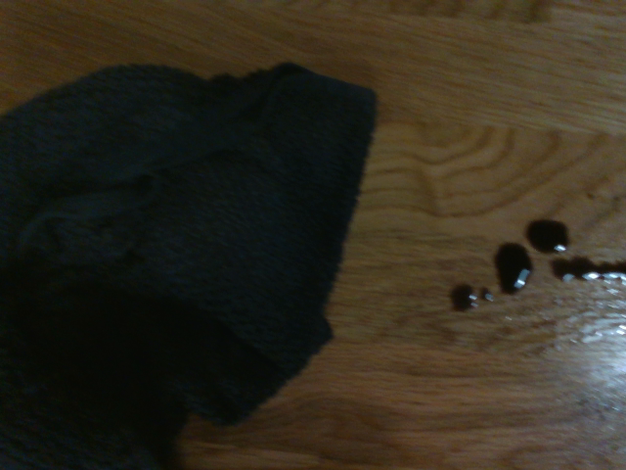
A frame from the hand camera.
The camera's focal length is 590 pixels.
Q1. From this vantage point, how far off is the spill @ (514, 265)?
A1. 25.8 cm

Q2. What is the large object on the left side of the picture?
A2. It is a dark cloth that looks like a towel.

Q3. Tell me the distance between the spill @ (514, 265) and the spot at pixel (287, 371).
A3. 10.8 cm

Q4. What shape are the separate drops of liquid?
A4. The separate drops are rounded blobs.

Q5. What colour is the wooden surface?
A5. Light brown

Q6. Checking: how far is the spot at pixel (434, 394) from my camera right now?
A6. 25.2 cm

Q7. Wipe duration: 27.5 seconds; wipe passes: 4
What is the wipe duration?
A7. The wipe duration is 27.5 seconds.

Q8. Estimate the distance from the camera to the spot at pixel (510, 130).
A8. 26.5 cm

